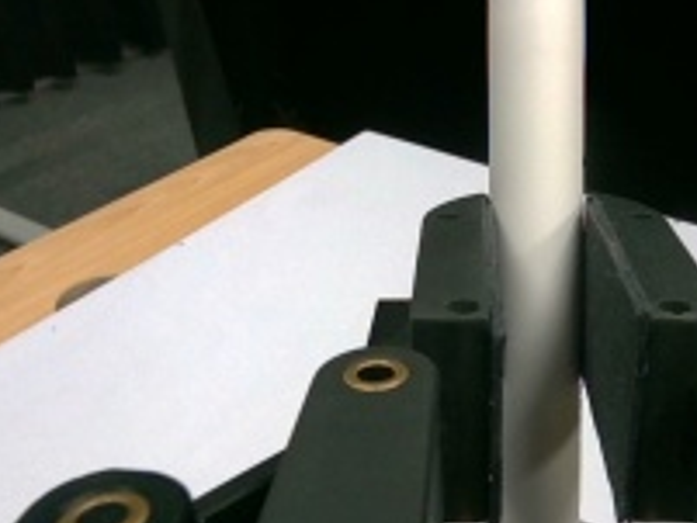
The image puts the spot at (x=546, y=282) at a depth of 9.9 cm.
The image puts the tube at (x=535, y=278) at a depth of 9.9 cm.
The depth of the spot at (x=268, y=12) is 107.7 cm.
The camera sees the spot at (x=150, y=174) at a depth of 201.6 cm.
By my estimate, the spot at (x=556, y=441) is 10.1 cm from the camera.
